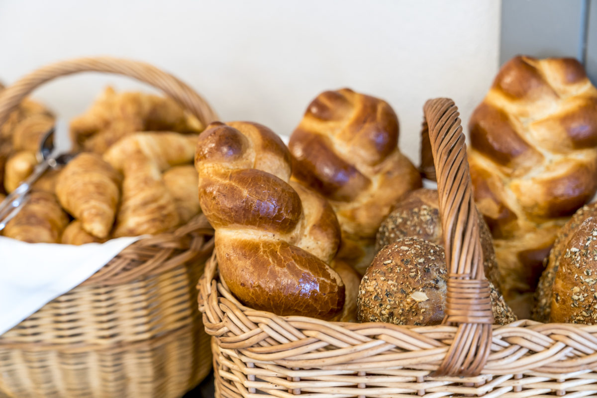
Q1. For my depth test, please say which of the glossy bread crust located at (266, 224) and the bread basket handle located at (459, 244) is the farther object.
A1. the glossy bread crust

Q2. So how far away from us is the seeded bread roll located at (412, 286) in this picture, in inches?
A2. 24.3in

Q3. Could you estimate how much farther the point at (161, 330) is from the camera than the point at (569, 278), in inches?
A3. 7.1in

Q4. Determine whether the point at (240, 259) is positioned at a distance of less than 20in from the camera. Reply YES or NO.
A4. NO

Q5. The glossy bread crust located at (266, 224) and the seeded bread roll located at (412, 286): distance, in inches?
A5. 5.7in

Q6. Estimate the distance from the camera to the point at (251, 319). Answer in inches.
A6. 23.6in

